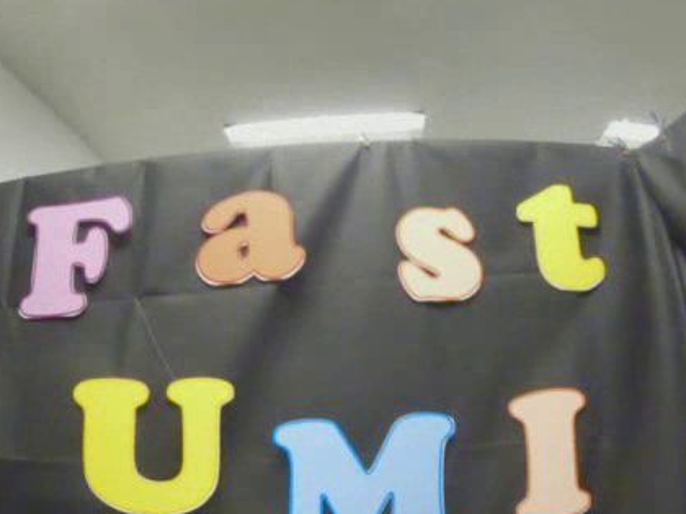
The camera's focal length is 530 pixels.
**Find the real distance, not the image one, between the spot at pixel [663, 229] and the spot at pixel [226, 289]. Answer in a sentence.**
The vector from the spot at pixel [663, 229] to the spot at pixel [226, 289] has a length of 113 centimeters.

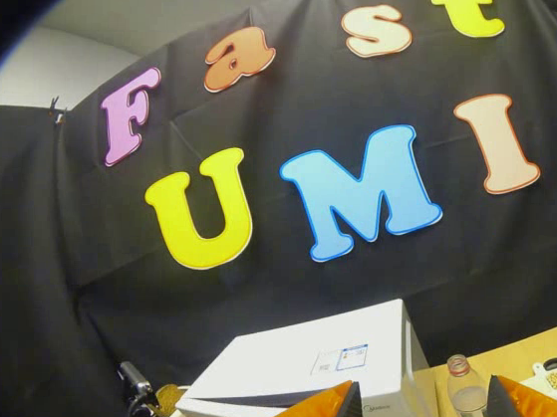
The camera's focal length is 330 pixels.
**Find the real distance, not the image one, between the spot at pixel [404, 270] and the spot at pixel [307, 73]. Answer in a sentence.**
The vector from the spot at pixel [404, 270] to the spot at pixel [307, 73] has a length of 61 centimeters.

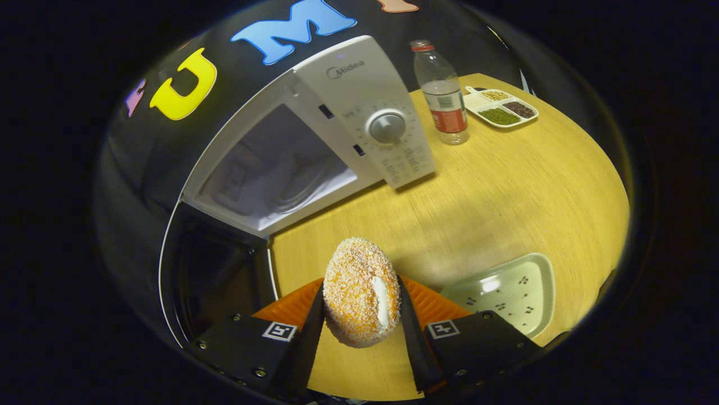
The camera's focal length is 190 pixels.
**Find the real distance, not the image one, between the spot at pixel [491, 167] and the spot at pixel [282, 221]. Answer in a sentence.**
The vector from the spot at pixel [491, 167] to the spot at pixel [282, 221] has a length of 40 centimeters.

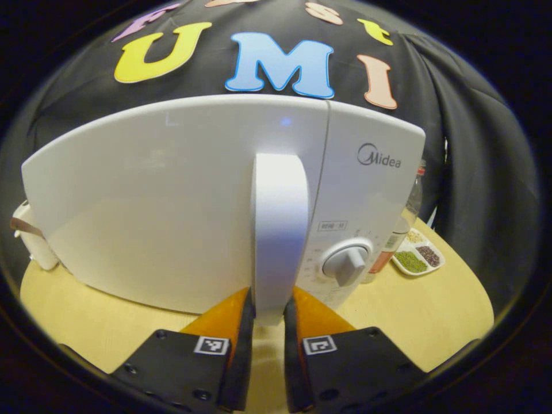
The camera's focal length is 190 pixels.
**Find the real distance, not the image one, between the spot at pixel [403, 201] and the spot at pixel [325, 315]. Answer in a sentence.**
The vector from the spot at pixel [403, 201] to the spot at pixel [325, 315] has a length of 10 centimeters.

